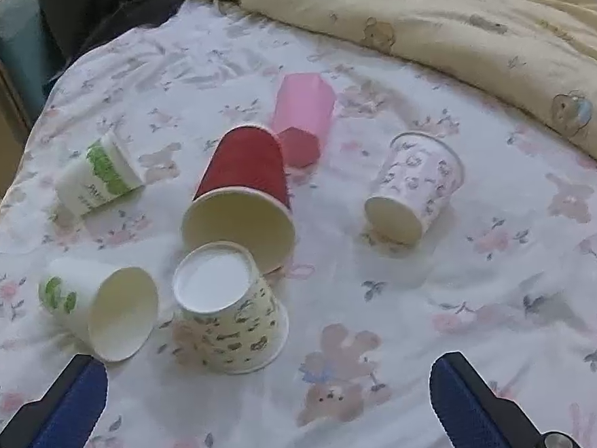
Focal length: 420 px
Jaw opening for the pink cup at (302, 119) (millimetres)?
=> About 59 millimetres.
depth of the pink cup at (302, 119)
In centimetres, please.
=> 39.9 centimetres, roughly.
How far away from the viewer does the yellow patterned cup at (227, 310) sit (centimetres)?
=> Approximately 24.1 centimetres.
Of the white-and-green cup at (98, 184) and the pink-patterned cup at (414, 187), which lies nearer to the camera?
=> It looks like the pink-patterned cup is nearer.
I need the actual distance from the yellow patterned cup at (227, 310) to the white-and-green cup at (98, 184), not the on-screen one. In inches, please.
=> 9.1 inches
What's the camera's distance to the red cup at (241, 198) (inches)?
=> Estimated at 11.4 inches.
